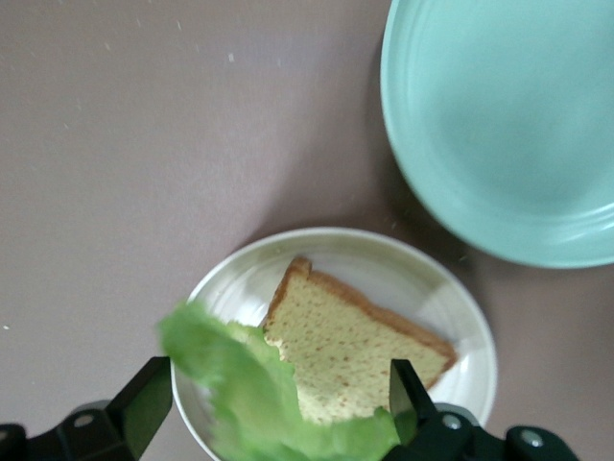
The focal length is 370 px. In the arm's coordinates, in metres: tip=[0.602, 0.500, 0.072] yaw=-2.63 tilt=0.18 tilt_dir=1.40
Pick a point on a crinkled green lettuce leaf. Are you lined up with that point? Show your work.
Crinkled green lettuce leaf: at (228, 357)
Spot straight below the gripper: (299, 314)
Offset right in the image ≈ -0.023 m
Offset up in the image ≈ 0.008 m (measured parallel to the ground, though from here the point appears below the landing spot)
Image right, in the arm's axes = (cos(yaw), sin(yaw)) = (cos(-2.63), sin(-2.63)) = (-0.872, -0.490)
Image up, in the arm's axes = (-sin(yaw), cos(yaw)) = (0.490, -0.872)
Move = offset right × image right + offset up × image up = -0.023 × (-0.872, -0.490) + 0.008 × (0.490, -0.872) = (0.024, 0.004) m
New position = tip + move = (0.602, 0.500) + (0.024, 0.004) = (0.626, 0.504) m
Distance to move = √(0.024² + 0.004²) = 0.024 m
Lined up (within 0.02 m)? 0.024 ≥ 0.02, so no
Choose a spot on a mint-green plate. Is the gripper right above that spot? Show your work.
Mint-green plate: at (497, 88)
Spot straight below the gripper: (299, 314)
Offset right in the image ≈ 0.104 m
Offset up in the image ≈ 0.123 m
Image right, in the arm's axes = (cos(yaw), sin(yaw)) = (cos(-2.63), sin(-2.63)) = (-0.872, -0.490)
Image up, in the arm's axes = (-sin(yaw), cos(yaw)) = (0.490, -0.872)
Move = offset right × image right + offset up × image up = 0.104 × (-0.872, -0.490) + 0.123 × (0.490, -0.872) = (-0.030, -0.158) m
New position = tip + move = (0.602, 0.500) + (-0.030, -0.158) = (0.572, 0.342) m
Distance to move = √((-0.030)² + (-0.158)²) = 0.161 m
Lined up (within 0.02 m)? 0.161 ≥ 0.02, so no
